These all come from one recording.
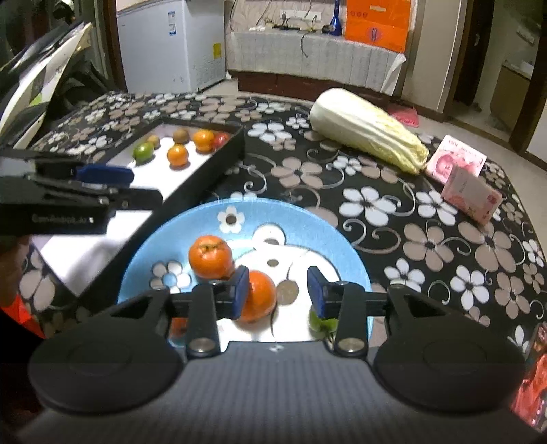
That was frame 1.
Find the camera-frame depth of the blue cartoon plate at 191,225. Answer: 0.24 metres
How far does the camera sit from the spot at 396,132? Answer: 0.34 metres
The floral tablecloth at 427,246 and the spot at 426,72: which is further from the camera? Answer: the spot at 426,72
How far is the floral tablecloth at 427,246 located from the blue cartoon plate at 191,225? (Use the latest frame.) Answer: 0.26 metres
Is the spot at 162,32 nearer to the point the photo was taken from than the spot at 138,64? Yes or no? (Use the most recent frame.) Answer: yes
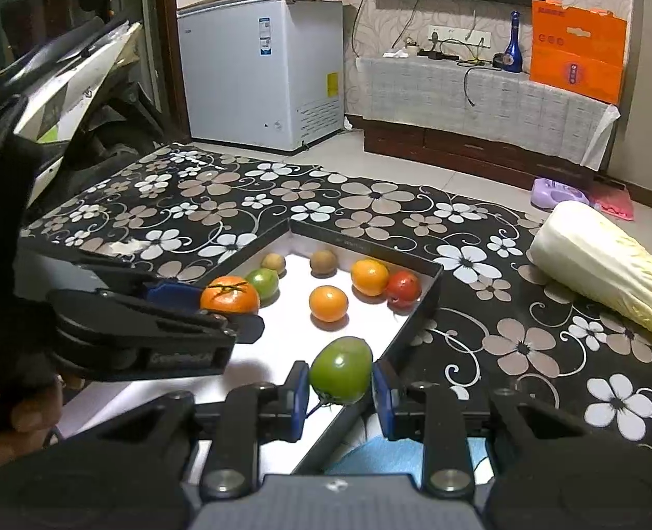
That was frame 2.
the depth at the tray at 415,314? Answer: 0.28 metres
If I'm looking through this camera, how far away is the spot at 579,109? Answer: 1.25 metres
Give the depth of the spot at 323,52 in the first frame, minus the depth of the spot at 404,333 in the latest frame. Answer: 1.17 metres
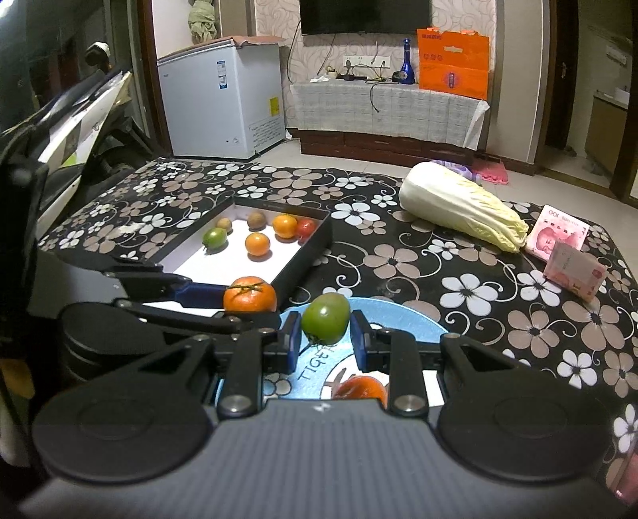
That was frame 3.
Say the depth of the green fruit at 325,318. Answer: 0.14 metres
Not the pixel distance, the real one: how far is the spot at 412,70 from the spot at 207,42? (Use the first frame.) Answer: 1.66 metres
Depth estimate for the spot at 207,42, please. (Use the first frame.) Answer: 1.68 metres
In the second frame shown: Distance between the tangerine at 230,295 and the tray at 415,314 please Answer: 0.14 metres
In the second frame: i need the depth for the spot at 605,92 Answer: 1.15 metres
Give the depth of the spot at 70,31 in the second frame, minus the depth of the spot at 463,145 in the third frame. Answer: -0.68 metres
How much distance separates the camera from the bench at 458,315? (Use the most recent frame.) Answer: 0.29 metres
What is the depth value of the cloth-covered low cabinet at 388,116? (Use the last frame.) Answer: 1.63 metres
